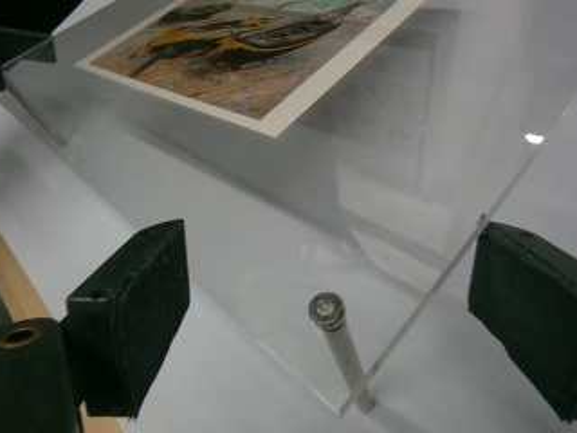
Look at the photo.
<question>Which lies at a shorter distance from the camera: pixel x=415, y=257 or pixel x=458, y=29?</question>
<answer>Pixel x=415, y=257 is nearer the lens.</answer>
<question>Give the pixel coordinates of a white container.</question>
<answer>There isn't a white container in this view.</answer>
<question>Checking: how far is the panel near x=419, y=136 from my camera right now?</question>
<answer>About 0.171 meters.</answer>
